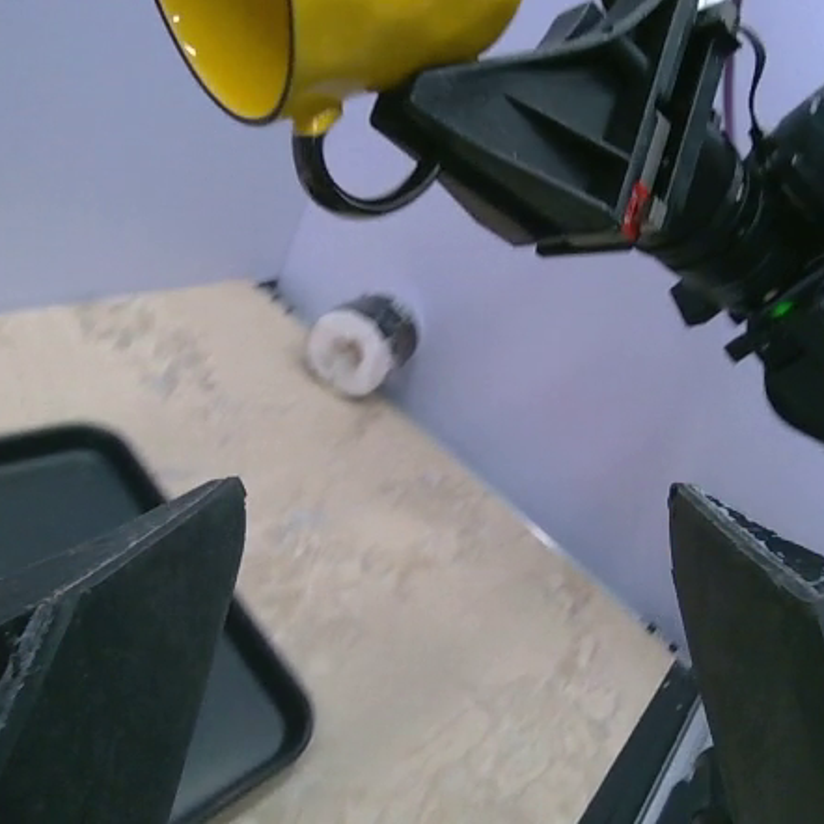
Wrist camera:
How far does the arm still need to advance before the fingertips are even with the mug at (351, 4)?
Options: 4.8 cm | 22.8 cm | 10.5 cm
10.5 cm
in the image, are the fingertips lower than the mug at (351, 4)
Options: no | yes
yes
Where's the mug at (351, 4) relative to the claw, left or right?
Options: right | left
left
